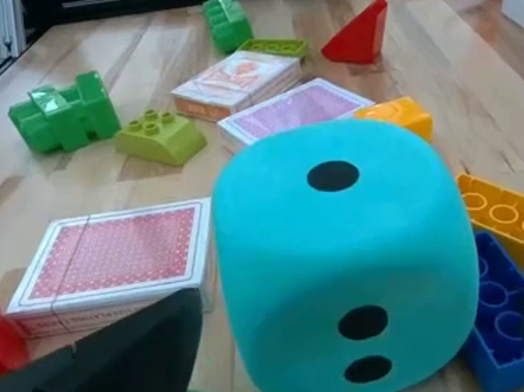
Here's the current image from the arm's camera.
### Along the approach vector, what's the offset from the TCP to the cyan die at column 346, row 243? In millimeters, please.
Approximately 18 mm.

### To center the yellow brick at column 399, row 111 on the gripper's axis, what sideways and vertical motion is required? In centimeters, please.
Aligning the claw with the yellow brick at column 399, row 111 in the gripper's own frame takes 3.6 cm to the right and 2.8 cm up.

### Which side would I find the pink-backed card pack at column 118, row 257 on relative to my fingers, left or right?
From what I can see, left.

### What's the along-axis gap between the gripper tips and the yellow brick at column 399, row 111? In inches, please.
Still 7.4 in.

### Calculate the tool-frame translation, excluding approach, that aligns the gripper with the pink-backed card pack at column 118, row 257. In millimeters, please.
Shift 109 mm to the left and 32 mm down.

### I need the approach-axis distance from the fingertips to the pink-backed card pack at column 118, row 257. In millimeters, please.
Close to 105 mm.

